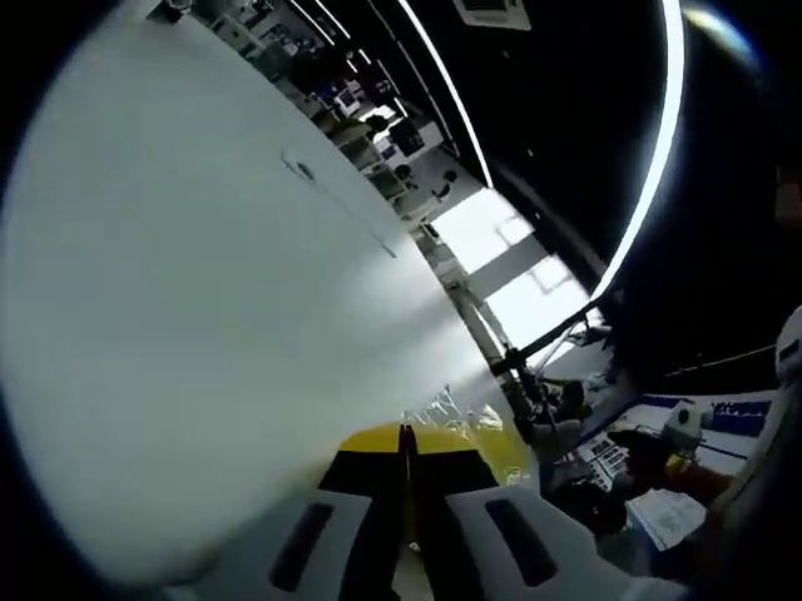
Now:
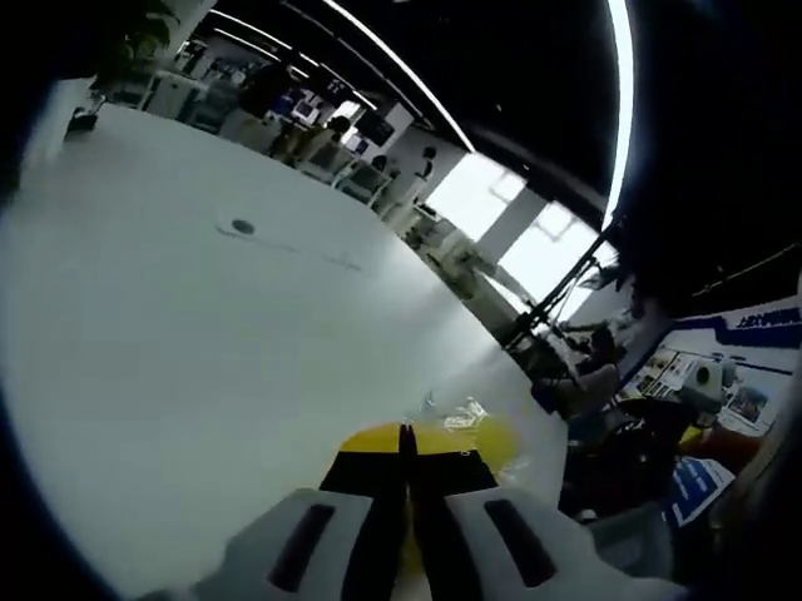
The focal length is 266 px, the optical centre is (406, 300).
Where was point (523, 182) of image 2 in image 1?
[530, 229]
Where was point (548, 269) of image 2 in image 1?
[530, 319]
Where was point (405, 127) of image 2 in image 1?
[433, 145]
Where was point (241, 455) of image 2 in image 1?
[312, 402]
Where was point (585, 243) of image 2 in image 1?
[576, 302]
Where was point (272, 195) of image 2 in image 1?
[326, 160]
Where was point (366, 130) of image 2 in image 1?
[398, 137]
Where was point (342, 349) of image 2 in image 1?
[394, 321]
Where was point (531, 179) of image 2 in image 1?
[539, 229]
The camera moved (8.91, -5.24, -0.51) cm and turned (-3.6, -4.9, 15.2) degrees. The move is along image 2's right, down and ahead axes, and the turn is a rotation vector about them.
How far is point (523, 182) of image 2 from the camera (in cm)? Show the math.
Match in image 1: (530, 229)
Lens distortion: too large to triangulate
Estimated depth ≈ 468.9 cm
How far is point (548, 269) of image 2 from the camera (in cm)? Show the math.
Match in image 1: (530, 319)
Lens distortion: too large to triangulate
Estimated depth ≈ 436.0 cm
